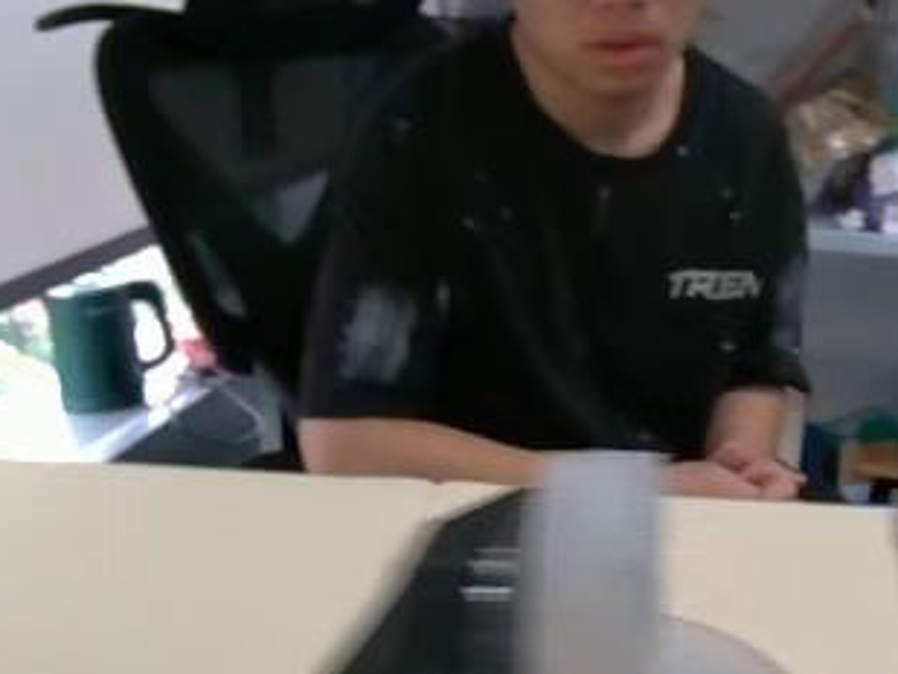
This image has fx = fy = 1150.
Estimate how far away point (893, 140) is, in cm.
149.6
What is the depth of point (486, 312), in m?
0.887
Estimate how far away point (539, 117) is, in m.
0.876
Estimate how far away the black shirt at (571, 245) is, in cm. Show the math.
Physical span ≈ 40.4 cm
Opposite edges: (334, 213), (804, 277)
Apparent span = √((804 − 334)² + (277 − 213)²) = 474 px
Depth = focal length × physical span / apparent span = 1150 × 40.4 / 474 = 98.0 cm
